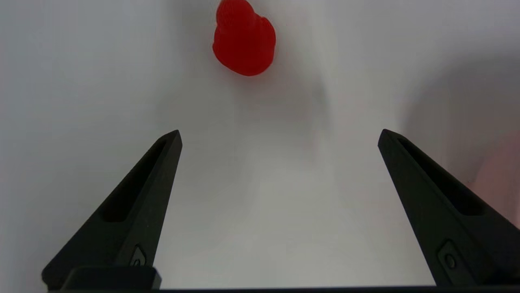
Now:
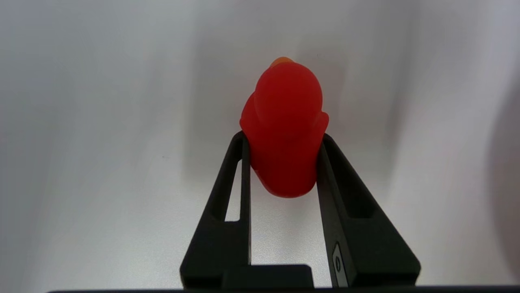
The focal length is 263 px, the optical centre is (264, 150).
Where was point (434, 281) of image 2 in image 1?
[424, 279]
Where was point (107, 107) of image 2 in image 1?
[161, 249]
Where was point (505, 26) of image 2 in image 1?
[389, 96]
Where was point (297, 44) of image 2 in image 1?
[265, 161]
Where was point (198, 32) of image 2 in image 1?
[201, 178]
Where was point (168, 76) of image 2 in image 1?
[192, 213]
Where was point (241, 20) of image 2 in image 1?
[225, 160]
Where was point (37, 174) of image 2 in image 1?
out of view
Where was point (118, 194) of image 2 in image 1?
out of view
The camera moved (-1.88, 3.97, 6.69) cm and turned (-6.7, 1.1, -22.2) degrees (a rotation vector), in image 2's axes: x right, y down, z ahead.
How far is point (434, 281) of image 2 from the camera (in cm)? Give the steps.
Match in image 1: (424, 279)
Lens distortion: small
With the camera's turn undone = (424, 279) rotated by (6.7, -1.1, 22.2) degrees = (358, 288)
Shift in x = 358 - 434 = -76 px
Pixels from centre = 358 - 264 = 94 px
Depth = (focal length * move right - pixels from centre * move ahead) / shift = (263 * (-1.88) - 94 * 6.69) / (-76) = (-494.44 - 628.86) / (-76) = -1123.3 / (-76) = 14.8 cm
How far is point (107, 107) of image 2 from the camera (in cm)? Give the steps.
Match in image 1: (161, 249)
Lens distortion: small
With the camera's turn undone = (161, 249) rotated by (6.7, -1.1, 22.2) degrees = (135, 171)
Shift in y = 171 - 107 = 64 px
Pixels from centre = 171 - 150 = 21 px
Depth = (focal length * move down - pixels from centre * move ahead) / shift = (263 * 3.97 - 21 * 6.69) / 64 = (1044.11 - 140.49) / 64 = 903.62 / 64 = 14.1 cm
